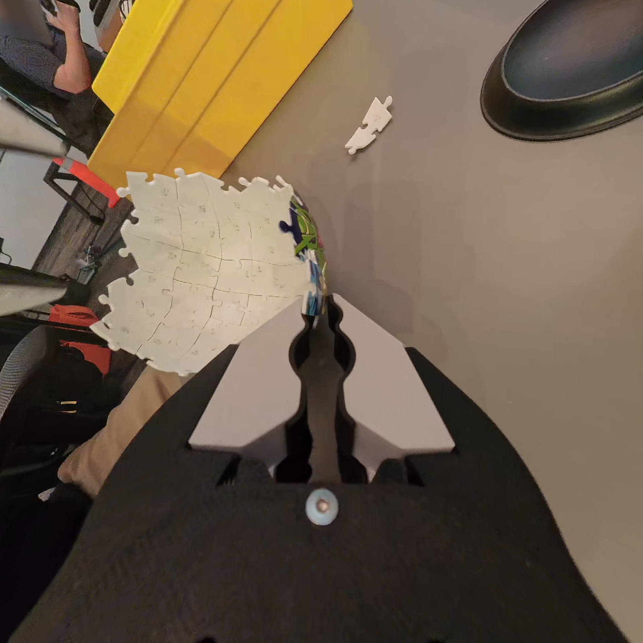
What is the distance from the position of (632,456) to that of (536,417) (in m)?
0.028

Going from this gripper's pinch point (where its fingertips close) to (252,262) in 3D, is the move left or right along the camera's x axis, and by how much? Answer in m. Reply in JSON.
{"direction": "left", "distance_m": 0.047}

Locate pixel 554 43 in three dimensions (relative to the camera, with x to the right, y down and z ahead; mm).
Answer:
(114, -137, 132)

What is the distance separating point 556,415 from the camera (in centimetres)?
11.0

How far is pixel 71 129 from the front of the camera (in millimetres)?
1468

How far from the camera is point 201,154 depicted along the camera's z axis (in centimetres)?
28.6

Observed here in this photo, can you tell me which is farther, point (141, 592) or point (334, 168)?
point (334, 168)

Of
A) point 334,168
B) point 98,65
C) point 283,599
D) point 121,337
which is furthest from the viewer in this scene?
point 98,65

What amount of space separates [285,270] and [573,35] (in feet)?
0.599

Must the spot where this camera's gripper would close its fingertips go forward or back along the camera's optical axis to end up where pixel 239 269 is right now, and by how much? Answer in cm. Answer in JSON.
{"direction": "forward", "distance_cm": 3.3}

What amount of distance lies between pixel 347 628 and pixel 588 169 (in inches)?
7.27

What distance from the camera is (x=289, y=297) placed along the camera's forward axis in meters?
0.182

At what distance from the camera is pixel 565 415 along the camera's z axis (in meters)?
0.109

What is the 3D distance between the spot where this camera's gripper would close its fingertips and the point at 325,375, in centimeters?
5.5

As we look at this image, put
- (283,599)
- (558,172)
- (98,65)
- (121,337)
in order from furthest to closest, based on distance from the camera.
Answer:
(98,65)
(121,337)
(558,172)
(283,599)

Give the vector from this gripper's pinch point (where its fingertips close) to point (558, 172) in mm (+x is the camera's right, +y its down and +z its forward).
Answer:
(113, -57, -23)

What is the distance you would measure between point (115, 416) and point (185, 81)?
355 millimetres

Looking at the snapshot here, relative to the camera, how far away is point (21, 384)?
0.303m

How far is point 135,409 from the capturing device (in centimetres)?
30.3

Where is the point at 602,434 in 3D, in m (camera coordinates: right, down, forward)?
(0.106, 0.043, 0.102)

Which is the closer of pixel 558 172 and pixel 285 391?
pixel 285 391

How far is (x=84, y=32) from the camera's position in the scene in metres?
2.049

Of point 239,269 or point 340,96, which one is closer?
point 239,269

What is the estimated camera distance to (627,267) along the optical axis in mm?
109

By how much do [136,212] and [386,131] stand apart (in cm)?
17.8

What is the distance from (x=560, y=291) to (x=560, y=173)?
0.060 meters

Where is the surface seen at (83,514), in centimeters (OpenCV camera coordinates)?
(-23.5, 19.1, 26.6)
